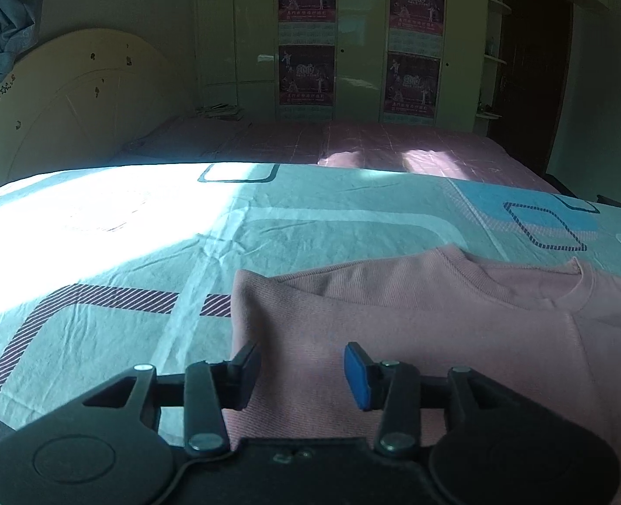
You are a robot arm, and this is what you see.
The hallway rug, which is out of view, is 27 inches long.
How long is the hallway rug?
The hallway rug is 27 inches long.
Tell me how far it is between the pink sweater at (442, 324) and the cream headboard at (71, 106). Report lengths in millimeters.
They're about 1347 mm apart.
Which one is deeper in the image, the surface at (559, 179) or the surface at (452, 324)?
The surface at (559, 179), it's more distant.
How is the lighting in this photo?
Bright sunlight overexposes part of the left side, while the background is rather dim.
Given the pink sweater at (442, 324) and the cream headboard at (71, 106), return the one farther from the camera.
It would be the cream headboard.
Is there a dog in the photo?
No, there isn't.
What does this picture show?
A black gripper is held in front of a pink sweater lying on a light blue patterned cloth, with a bedroom in the background.
How far off is the surface at (74, 212) from whoever took this picture? Report lengths in millimeters.
Somewhere near 356 mm.
